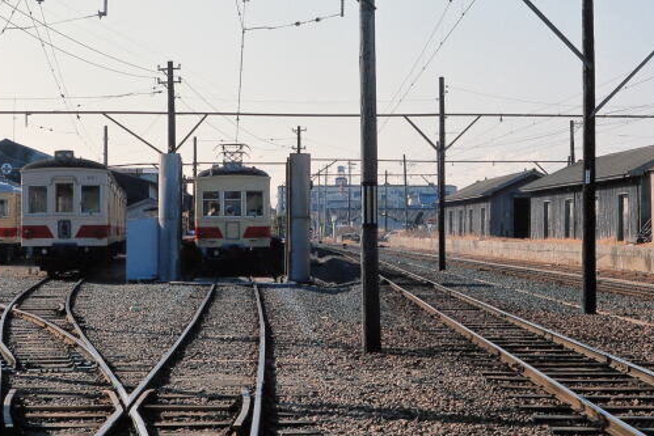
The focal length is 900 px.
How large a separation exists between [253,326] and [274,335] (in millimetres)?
1176

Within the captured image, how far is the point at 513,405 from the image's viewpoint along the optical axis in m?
7.79

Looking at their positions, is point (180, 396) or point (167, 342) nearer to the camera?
point (180, 396)

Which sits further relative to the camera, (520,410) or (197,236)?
(197,236)

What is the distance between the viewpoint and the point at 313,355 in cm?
1078

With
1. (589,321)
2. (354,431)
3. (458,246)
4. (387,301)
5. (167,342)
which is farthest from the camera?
(458,246)

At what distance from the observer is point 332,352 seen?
11.1 metres

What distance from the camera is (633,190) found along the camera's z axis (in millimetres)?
35194

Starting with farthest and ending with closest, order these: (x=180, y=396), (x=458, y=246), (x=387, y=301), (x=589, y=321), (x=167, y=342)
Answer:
(x=458, y=246)
(x=387, y=301)
(x=589, y=321)
(x=167, y=342)
(x=180, y=396)

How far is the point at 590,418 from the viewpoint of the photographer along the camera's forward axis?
7.16 m

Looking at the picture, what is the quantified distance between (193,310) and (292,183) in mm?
7560

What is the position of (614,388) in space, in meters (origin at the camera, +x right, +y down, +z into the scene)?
(2.66, 1.58, 8.47)

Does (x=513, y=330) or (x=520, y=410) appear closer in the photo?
(x=520, y=410)

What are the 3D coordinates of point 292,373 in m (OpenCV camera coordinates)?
(-0.35, 1.61, 9.35)

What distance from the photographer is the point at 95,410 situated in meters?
7.45

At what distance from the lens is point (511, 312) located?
16.0 m

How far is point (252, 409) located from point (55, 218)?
725 inches

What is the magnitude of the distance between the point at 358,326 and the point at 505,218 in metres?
41.2

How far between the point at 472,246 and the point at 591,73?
35767mm

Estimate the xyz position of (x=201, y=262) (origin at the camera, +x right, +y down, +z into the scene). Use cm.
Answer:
(-406, 144, 2898)

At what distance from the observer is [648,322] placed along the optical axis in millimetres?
14481

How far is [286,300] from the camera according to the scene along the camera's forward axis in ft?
60.0

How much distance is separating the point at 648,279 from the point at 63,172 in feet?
53.9
